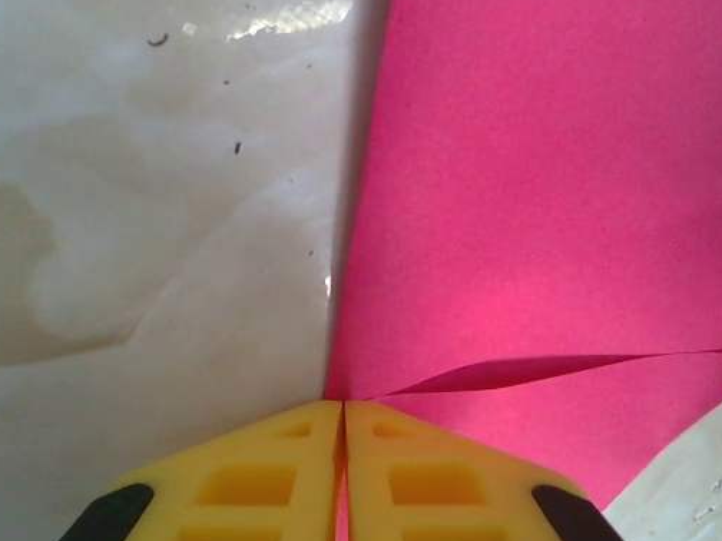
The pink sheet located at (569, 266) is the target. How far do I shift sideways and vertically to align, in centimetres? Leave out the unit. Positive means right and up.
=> [+4.2, +1.8]
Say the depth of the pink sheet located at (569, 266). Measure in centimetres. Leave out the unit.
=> 10.6
